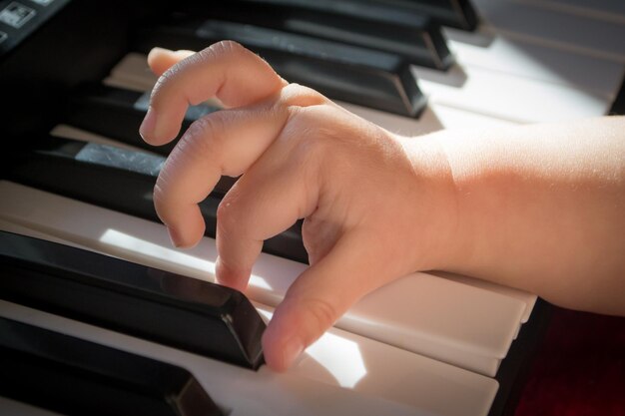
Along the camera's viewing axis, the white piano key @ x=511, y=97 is 33cm out.
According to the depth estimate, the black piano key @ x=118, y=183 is 29cm from the camera.
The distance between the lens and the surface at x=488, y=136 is 29cm.
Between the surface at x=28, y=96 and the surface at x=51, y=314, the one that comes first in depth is the surface at x=51, y=314.
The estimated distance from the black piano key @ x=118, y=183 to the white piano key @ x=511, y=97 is 10cm.
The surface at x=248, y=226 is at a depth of 27cm.
